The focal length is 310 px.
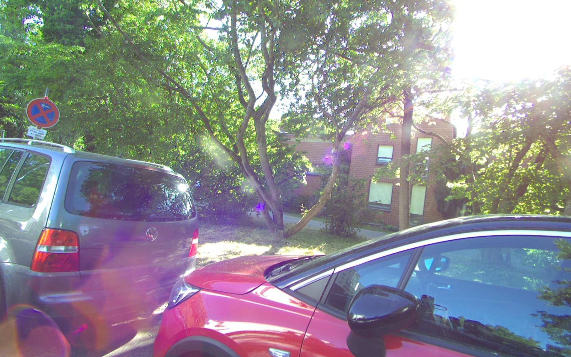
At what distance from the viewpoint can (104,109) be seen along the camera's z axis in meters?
8.17

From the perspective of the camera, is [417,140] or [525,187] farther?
[417,140]

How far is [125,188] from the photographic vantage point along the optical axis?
281cm

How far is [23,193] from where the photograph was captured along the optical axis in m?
2.54

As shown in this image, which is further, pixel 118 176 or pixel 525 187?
pixel 525 187

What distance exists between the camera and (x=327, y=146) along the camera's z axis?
23364 mm

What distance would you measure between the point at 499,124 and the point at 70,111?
333 inches

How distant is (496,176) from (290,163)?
5699 mm

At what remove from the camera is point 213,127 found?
31.0 ft

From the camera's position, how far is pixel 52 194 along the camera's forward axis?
224 centimetres

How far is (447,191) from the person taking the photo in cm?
1647

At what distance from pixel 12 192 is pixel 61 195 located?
0.70 m

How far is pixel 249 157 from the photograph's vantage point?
10.4 m

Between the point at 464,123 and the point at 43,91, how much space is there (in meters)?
8.08

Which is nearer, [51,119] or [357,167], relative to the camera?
[51,119]

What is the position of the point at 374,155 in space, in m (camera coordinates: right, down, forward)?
(5.69, -1.39, 19.54)

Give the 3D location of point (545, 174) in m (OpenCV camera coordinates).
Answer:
(6.69, -0.09, 7.92)

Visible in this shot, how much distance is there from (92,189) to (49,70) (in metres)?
6.31

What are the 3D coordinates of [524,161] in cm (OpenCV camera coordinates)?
(606, -41, 781)

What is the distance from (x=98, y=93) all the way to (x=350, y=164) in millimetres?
17009

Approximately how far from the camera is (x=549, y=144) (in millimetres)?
4510

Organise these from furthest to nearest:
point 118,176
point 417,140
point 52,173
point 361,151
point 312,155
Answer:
1. point 312,155
2. point 361,151
3. point 417,140
4. point 118,176
5. point 52,173

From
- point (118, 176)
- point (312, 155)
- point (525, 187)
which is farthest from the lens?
point (312, 155)
